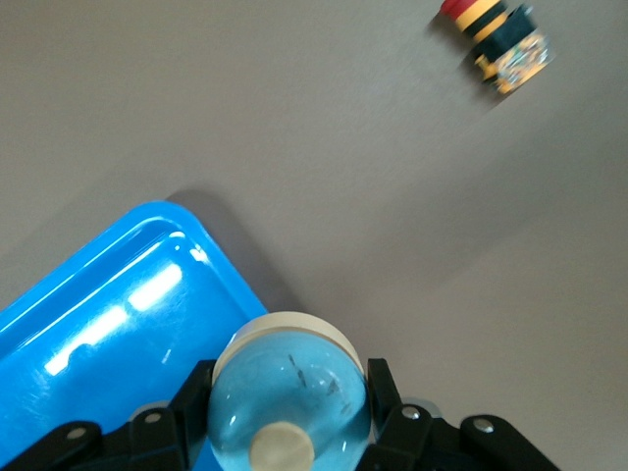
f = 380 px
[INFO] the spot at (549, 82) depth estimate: 0.278 meters.
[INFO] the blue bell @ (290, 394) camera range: 0.119 meters.
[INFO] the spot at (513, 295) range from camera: 0.298 meters.
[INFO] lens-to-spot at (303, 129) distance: 0.289 meters.
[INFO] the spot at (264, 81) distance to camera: 0.286 meters.
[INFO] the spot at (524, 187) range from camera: 0.288 meters.
